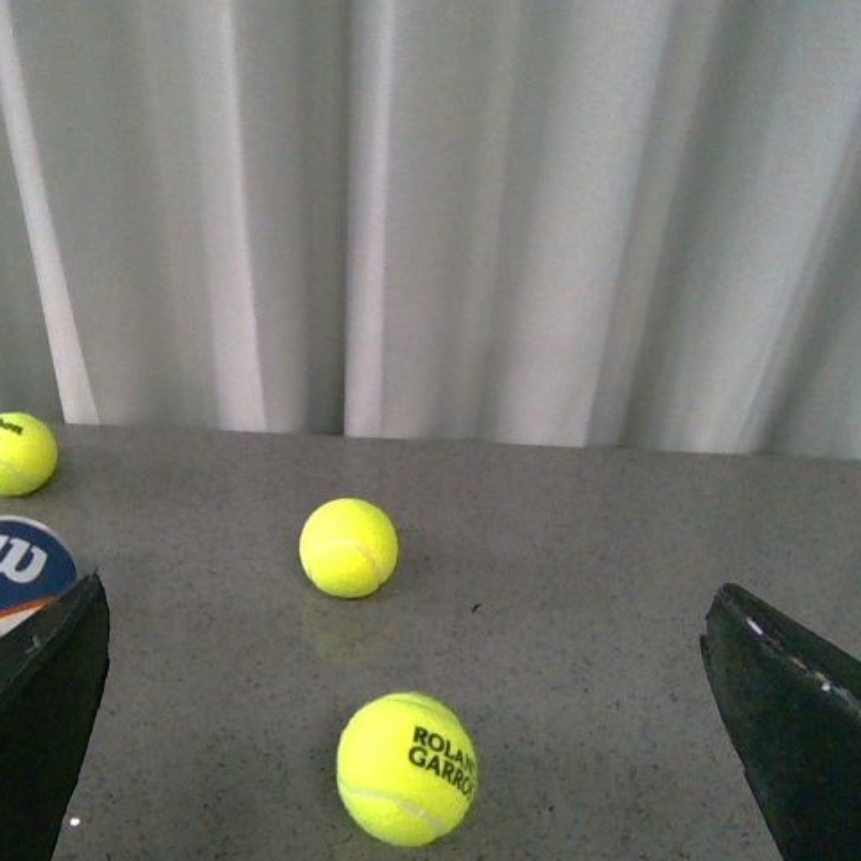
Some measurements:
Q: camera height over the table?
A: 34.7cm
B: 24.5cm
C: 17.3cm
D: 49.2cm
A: A: 34.7cm
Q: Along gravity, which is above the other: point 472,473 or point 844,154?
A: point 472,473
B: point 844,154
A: B: point 844,154
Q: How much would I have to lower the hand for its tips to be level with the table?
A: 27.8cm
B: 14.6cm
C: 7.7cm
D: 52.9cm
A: A: 27.8cm
